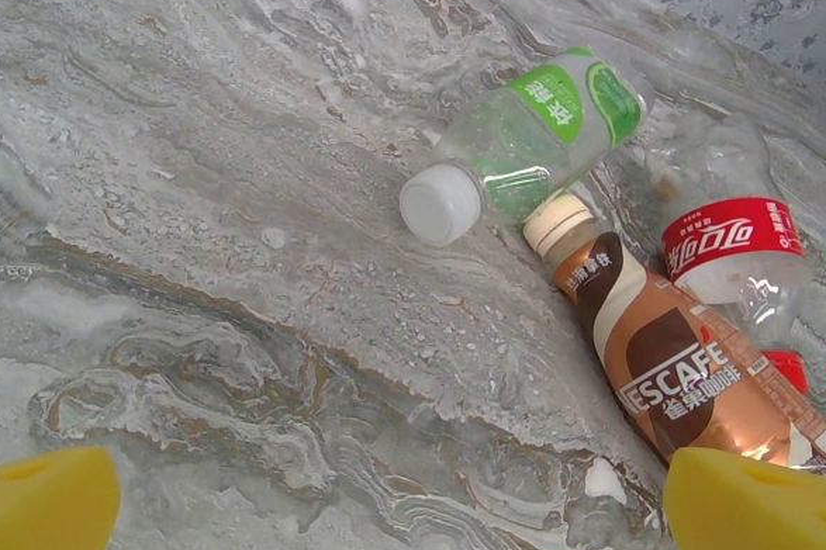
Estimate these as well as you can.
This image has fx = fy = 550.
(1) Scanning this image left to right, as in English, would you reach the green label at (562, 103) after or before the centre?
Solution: after
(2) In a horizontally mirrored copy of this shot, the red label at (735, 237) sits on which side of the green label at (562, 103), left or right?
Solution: left
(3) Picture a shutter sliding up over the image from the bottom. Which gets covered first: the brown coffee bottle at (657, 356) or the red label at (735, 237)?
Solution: the brown coffee bottle
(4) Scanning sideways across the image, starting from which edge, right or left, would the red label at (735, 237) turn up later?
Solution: left
